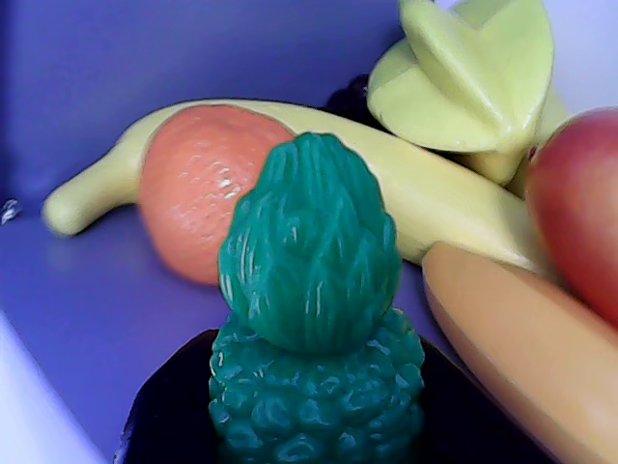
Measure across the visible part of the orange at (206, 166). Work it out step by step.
Actual size ≈ 4.5 cm
Edge pixels: (161, 256), (237, 108)
Apparent size = √((237 - 161)² + (256 - 108)²) = 166 px
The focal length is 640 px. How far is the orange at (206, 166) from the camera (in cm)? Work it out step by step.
Distance = focal length × actual size / apparent size = 640 × 4.5 / 166 = 17.3 cm
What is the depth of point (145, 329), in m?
0.16
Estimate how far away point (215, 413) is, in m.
0.09
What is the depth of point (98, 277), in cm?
17.7
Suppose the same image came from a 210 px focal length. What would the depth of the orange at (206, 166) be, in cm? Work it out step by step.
Distance = focal length × actual size / apparent size = 210 × 4.5 / 166 = 5.7 cm
